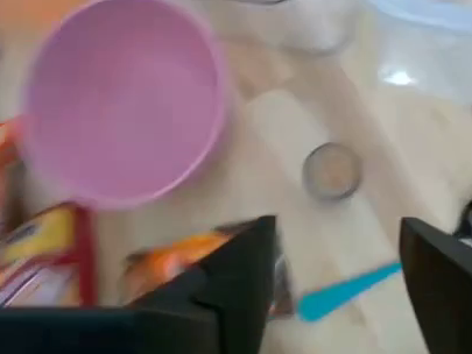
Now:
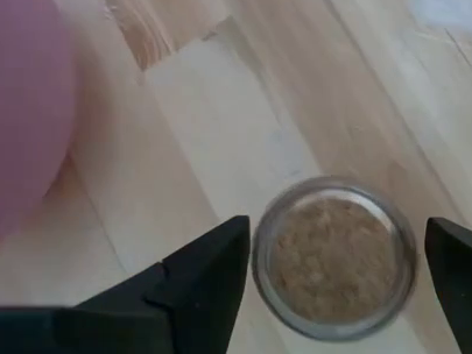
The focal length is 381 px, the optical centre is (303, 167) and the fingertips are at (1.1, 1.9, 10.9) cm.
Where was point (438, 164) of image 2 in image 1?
[385, 148]
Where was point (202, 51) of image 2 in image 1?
[276, 94]
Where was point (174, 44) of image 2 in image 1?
[262, 90]
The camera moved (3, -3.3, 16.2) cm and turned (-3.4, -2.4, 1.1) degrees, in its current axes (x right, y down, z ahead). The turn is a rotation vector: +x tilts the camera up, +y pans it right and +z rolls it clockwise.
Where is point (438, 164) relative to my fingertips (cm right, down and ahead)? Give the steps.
Same point in image 1: (385, 148)
Lens distortion: small
Corrected for the turn = (385, 148) rotated by (3.4, 2.4, -1.1) degrees = (402, 123)
Shift in y = 123 - 164 = -41 px
Pixels from centre = 123 - 167 = -44 px
Depth = (focal length * move down - pixels from centre * move ahead) / shift = (381 * (-3.3) - (-44) * 16.2) / (-41) = (-1257.3 - (-712.8)) / (-41) = -544.5 / (-41) = 13.3 cm
Right of the camera = (x - centre x) * depth / focal length = (438 - 303) * 13.3 / 381 = 4.7 cm
Down from the camera = (y - centre y) * depth / focal length = (164 - 167) * 13.3 / 381 = -0.1 cm
Offset = (right, down, depth) - fingertips = (4.7, -0.1, 13.3) - (1.1, 1.9, 10.9) = (3.6, -2.0, 2.4) cm
Would the fingertips close on that exact spot? no
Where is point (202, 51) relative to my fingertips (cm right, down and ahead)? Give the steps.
Same point in image 1: (276, 94)
Lens distortion: small
Corrected for the turn = (276, 94) rotated by (3.4, 2.4, -1.1) degrees = (290, 71)
Shift in x = 290 - 202 = 88 px
Pixels from centre = 290 - 303 = -13 px
Depth = (focal length * move right - pixels from centre * move ahead) / shift = (381 * 3 - (-13) * 16.2) / 88 = (1143 - (-210.6)) / 88 = 1353.6 / 88 = 15.4 cm
Right of the camera = (x - centre x) * depth / focal length = (202 - 303) * 15.4 / 381 = -4.1 cm
Down from the camera = (y - centre y) * depth / focal length = (51 - 167) * 15.4 / 381 = -4.7 cm
Offset = (right, down, depth) - fingertips = (-4.1, -4.7, 15.4) - (1.1, 1.9, 10.9) = (-5.2, -6.6, 4.5) cm
Would the fingertips close on that exact spot? no
